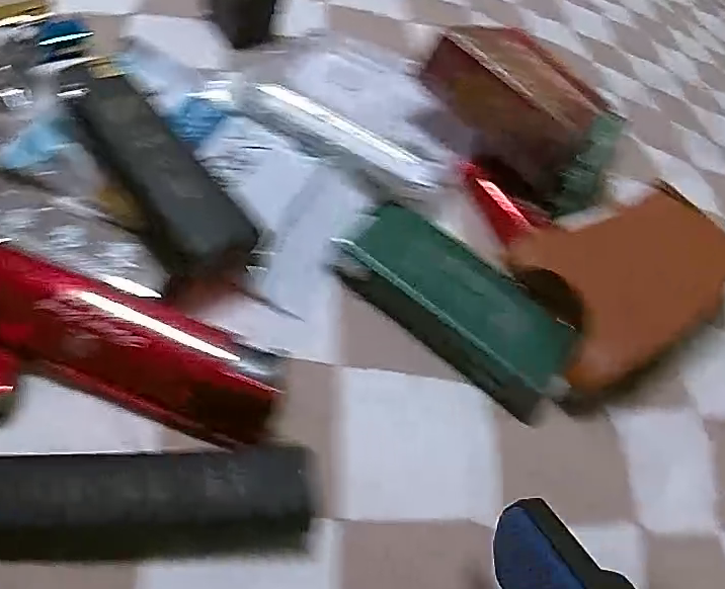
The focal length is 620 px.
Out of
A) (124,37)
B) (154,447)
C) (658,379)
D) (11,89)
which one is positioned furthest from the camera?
(124,37)

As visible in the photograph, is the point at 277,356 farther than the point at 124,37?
No

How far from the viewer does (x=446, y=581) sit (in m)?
0.12

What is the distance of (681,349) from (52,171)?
20.2 cm

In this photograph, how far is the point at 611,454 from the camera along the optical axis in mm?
155

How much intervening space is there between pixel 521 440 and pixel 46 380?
4.53 inches

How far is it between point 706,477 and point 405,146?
0.14 metres

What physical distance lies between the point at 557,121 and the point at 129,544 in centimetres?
16.6

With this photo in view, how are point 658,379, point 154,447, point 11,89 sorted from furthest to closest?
point 658,379
point 11,89
point 154,447

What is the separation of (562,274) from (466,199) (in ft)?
0.15

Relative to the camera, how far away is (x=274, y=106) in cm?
18.6

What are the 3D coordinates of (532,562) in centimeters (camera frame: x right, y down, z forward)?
(3.1, 4.4, 9.7)

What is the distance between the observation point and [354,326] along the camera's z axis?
0.16 meters

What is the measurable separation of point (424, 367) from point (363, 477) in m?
0.04

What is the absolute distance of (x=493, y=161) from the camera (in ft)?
0.67

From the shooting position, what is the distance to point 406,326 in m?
0.16

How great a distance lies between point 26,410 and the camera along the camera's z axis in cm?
12.0

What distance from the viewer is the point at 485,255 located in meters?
0.19

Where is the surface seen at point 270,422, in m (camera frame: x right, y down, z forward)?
(-0.020, 0.028, 0.135)

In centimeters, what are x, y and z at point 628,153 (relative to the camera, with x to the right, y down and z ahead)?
(12.7, -6.6, 27.0)

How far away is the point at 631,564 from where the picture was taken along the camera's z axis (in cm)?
13.7

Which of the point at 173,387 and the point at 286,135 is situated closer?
the point at 173,387

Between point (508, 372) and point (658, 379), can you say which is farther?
point (658, 379)
